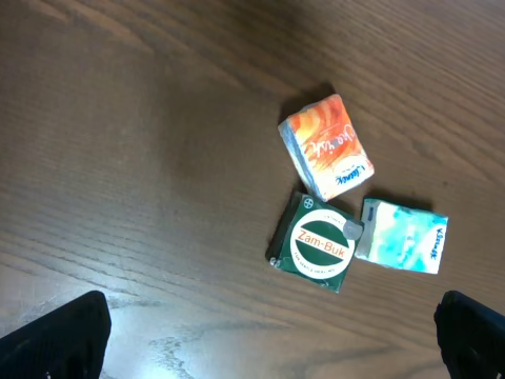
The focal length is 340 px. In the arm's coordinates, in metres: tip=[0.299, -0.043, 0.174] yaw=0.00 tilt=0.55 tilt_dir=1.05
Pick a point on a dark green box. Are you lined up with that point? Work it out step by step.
Dark green box: at (317, 236)
Spot straight below the gripper: (200, 236)
Error right in the picture ≈ 0.089 m
Error up in the picture ≈ 0.000 m
Picture right, in the arm's axes = (cos(yaw), sin(yaw)) = (cos(0.00), sin(0.00)) = (1.000, 0.000)
Picture up, in the arm's axes = (-sin(yaw), cos(yaw)) = (0.000, 1.000)
Move = error right * picture right + error up * picture up = 0.089 * (1.000, 0.000) + 0.000 * (0.000, 1.000) = (0.089, 0.000) m
New position = tip + move = (0.299, -0.043) + (0.089, 0.000) = (0.388, -0.043) m
Length of the move = sqrt(0.089^2 + 0.000^2) = 0.089 m
Lined up (within 0.02 m)? 0.089 >= 0.02, so no
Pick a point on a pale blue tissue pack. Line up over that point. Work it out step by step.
Pale blue tissue pack: at (401, 242)
Spot straight below the gripper: (200, 236)
Error right in the picture ≈ 0.163 m
Error up in the picture ≈ -0.007 m
Picture right, in the arm's axes = (cos(yaw), sin(yaw)) = (cos(0.00), sin(0.00)) = (1.000, 0.000)
Picture up, in the arm's axes = (-sin(yaw), cos(yaw)) = (0.000, 1.000)
Move = error right * picture right + error up * picture up = 0.163 * (1.000, 0.000) + (-0.007) * (0.000, 1.000) = (0.163, -0.007) m
New position = tip + move = (0.299, -0.043) + (0.163, -0.007) = (0.462, -0.050) m
Length of the move = sqrt(0.163^2 + (-0.007)^2) = 0.163 m
Lined up to begin with (within 0.02 m)? 0.163 >= 0.02, so no
